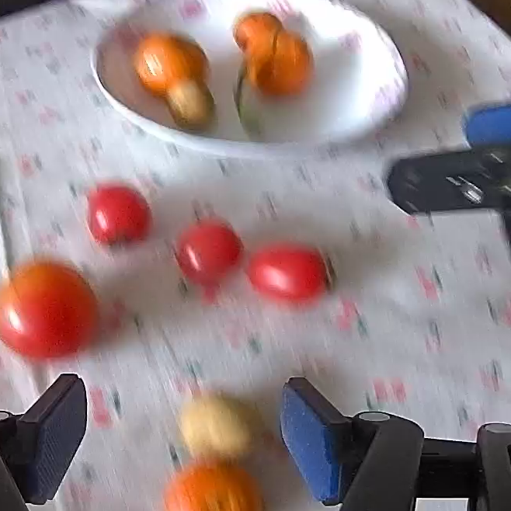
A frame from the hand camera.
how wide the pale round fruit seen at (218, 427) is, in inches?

Best guess: 1.1in.

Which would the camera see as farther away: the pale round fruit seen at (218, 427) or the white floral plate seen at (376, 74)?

The farther one is the white floral plate.

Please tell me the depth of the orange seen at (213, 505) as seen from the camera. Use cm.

I'd estimate 17.8cm.

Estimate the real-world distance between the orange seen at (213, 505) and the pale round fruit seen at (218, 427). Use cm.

~2.9cm

